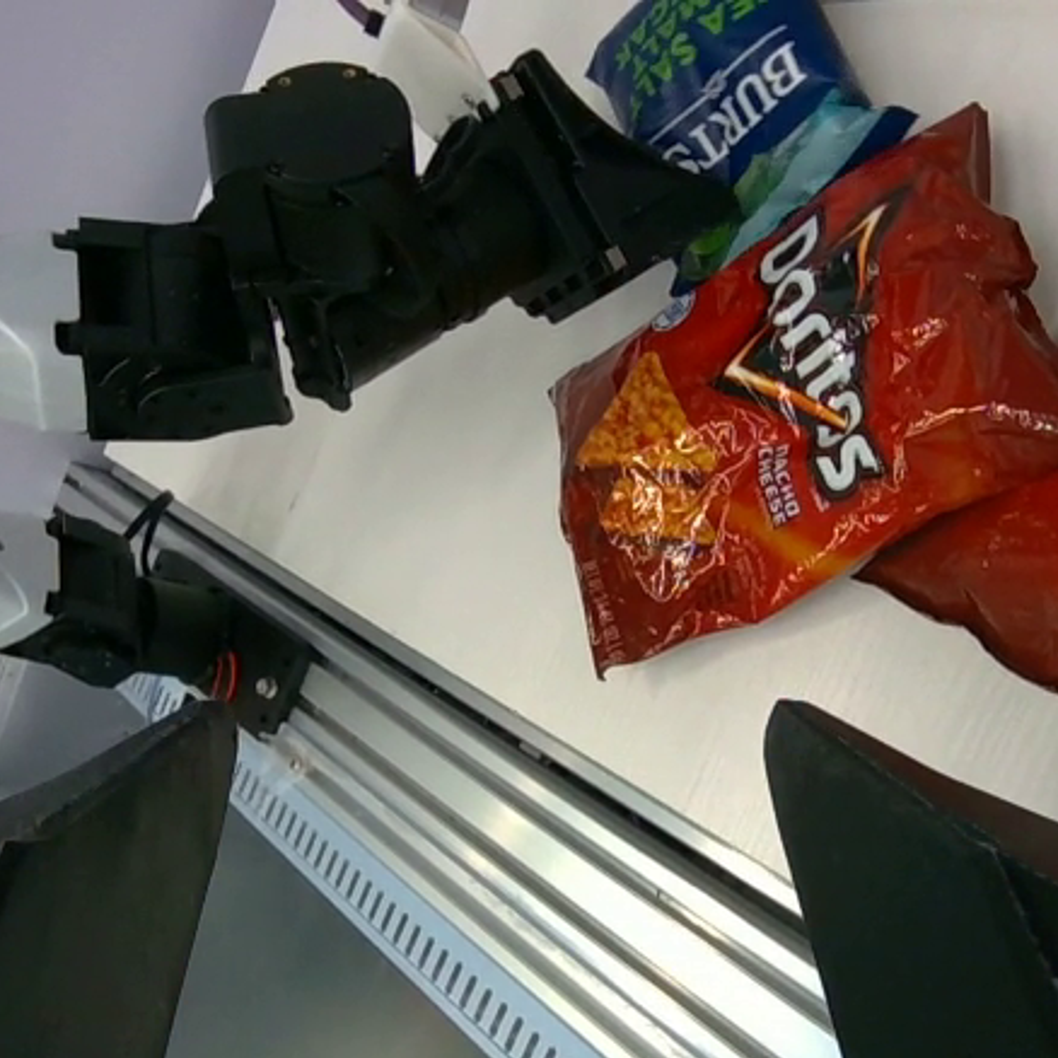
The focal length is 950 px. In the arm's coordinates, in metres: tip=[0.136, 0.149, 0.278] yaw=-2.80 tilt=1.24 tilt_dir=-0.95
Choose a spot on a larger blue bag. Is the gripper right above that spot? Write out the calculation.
Larger blue bag: at (742, 90)
Where the gripper would land: (948, 793)
Error right in the image ≈ -0.033 m
Error up in the image ≈ 0.301 m
Image right, in the arm's axes = (cos(yaw), sin(yaw)) = (cos(-2.80), sin(-2.80)) = (-0.942, -0.335)
Image up, in the arm's axes = (-sin(yaw), cos(yaw)) = (0.335, -0.942)
Move = error right × image right + error up × image up = -0.033 × (-0.942, -0.335) + 0.301 × (0.335, -0.942) = (0.132, -0.272) m
New position = tip + move = (0.136, 0.149) + (0.132, -0.272) = (0.268, -0.123) m
Distance to move = √(0.132² + (-0.272)²) = 0.302 m
Lined up (within 0.02 m)? 0.302 ≥ 0.02, so no
